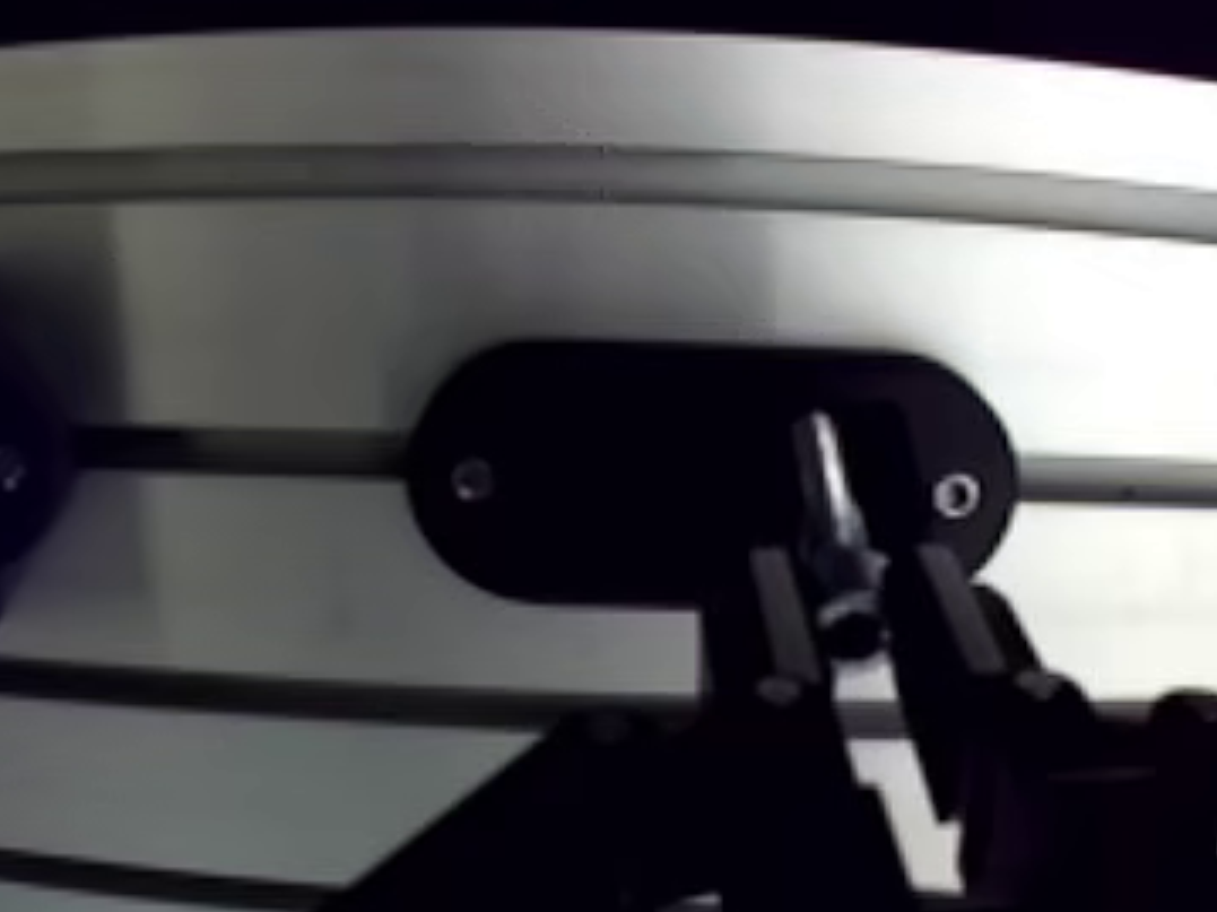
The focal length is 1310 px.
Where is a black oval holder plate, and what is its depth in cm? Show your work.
Pixel: (601, 452)
Edges: (408, 474), (1015, 474)
Apparent size = 1015 − 408 = 607 px
Actual size ≈ 10.3 cm
Depth = focal length × actual size ÷ apparent size = 1310 × 10.3 ÷ 607 = 22.2 cm
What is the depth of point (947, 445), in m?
0.214
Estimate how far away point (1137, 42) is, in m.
0.202
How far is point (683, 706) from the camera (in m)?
0.244
